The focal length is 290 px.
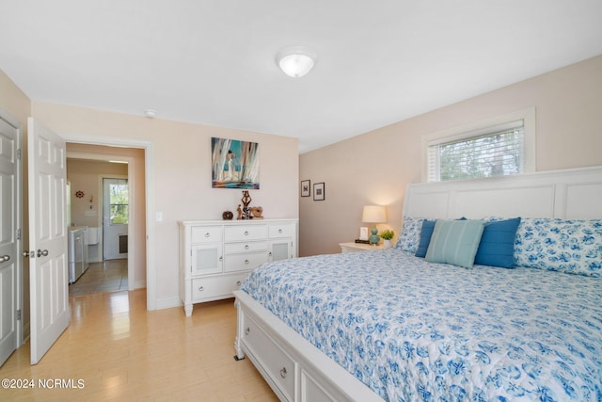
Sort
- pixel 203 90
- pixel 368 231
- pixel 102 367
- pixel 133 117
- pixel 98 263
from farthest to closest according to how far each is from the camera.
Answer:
1. pixel 98 263
2. pixel 368 231
3. pixel 133 117
4. pixel 203 90
5. pixel 102 367

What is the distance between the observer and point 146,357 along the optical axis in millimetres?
2371

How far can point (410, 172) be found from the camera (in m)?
3.63

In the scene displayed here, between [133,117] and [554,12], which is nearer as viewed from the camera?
[554,12]

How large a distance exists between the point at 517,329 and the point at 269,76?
2.37m

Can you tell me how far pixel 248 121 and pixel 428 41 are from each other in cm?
238

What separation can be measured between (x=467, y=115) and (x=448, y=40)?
1345mm

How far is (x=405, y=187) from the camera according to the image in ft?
11.9

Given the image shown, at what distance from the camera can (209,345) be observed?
2.58 m

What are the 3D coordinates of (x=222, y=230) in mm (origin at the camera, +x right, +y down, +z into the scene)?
(-958, 356, 3482)

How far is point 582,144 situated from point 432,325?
2335 mm

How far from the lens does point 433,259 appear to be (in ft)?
7.68

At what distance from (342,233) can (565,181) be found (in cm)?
299

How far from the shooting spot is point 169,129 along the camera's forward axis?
3.65 metres

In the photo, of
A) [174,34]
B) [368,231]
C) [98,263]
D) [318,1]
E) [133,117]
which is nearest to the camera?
[318,1]

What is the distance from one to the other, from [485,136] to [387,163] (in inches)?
48.9

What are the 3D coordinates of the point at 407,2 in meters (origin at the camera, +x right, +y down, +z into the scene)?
(0.60, -1.12, 1.61)

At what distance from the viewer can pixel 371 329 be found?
120 cm

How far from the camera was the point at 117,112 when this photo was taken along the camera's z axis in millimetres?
3342

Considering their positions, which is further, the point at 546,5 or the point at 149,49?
the point at 149,49

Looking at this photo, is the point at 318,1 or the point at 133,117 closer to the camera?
the point at 318,1

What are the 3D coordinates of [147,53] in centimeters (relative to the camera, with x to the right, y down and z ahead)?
(-113, -109, 210)

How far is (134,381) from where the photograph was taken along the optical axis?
6.70 ft
